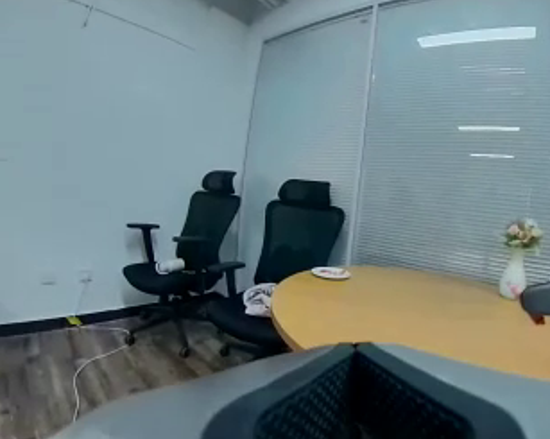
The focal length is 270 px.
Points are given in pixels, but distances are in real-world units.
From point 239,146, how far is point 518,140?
1.952 m

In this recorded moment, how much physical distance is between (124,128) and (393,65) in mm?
1762

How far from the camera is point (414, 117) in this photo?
1.217 meters

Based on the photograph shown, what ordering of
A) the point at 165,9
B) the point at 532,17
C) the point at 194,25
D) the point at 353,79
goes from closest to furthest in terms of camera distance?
the point at 532,17, the point at 353,79, the point at 165,9, the point at 194,25

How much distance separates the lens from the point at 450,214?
1108mm

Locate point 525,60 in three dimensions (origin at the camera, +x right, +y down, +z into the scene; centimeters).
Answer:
(112.4, -75.6, 78.1)

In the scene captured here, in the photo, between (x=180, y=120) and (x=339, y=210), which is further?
(x=180, y=120)

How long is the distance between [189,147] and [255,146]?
1.672 ft

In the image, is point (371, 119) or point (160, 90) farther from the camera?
point (160, 90)

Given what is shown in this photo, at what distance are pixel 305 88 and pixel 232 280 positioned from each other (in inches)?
52.47

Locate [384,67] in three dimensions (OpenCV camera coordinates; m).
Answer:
(0.596, -0.889, 1.328)

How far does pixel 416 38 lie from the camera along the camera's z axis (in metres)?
1.174

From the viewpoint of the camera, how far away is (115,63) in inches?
63.75

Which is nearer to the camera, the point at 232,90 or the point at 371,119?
the point at 371,119

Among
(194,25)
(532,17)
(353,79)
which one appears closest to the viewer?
(532,17)

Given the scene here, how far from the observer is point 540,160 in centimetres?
79.1

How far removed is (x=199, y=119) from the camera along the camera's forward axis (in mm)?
2088

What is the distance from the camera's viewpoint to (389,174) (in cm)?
133.6

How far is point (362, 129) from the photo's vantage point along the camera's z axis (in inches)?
56.59

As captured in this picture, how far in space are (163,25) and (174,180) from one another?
1163 mm

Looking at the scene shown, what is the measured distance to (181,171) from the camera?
206.6 centimetres

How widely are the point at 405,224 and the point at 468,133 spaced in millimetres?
565

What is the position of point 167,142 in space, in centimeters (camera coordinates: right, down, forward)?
(-80.2, -54.9, 196.0)
